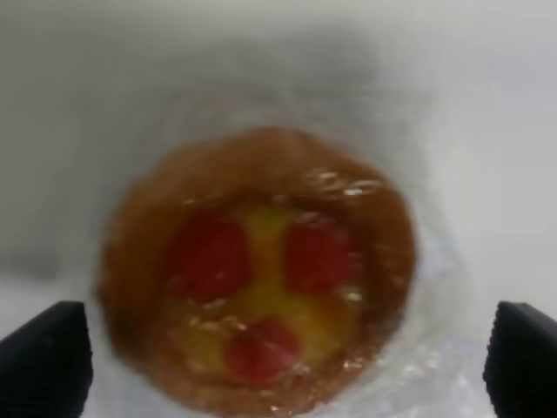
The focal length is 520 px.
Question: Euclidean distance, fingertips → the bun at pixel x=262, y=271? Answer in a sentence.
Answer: The distance separating the bun at pixel x=262, y=271 from the fingertips is 2 cm.

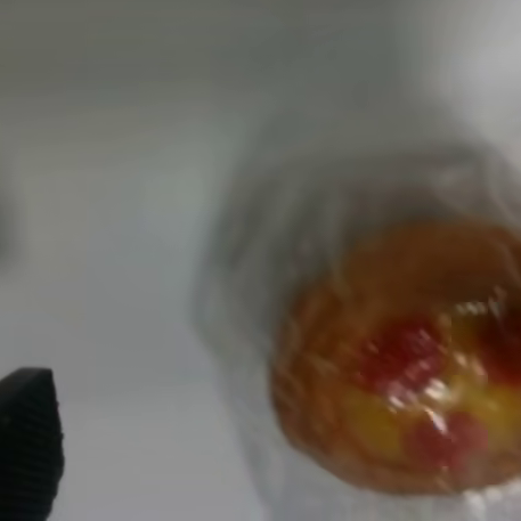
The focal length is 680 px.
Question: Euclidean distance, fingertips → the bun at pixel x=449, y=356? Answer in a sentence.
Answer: The distance separating the bun at pixel x=449, y=356 from the fingertips is 3 cm.

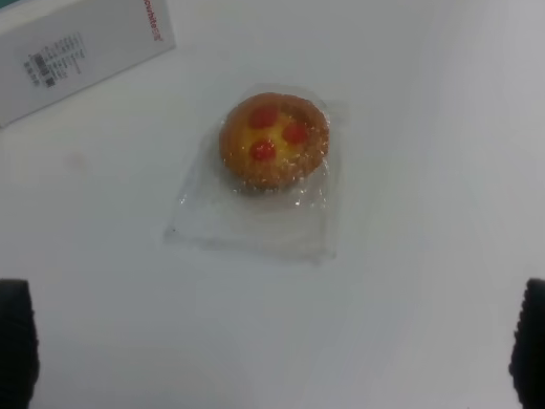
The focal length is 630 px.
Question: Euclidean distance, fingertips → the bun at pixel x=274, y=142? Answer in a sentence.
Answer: The distance separating the bun at pixel x=274, y=142 from the fingertips is 30 cm.

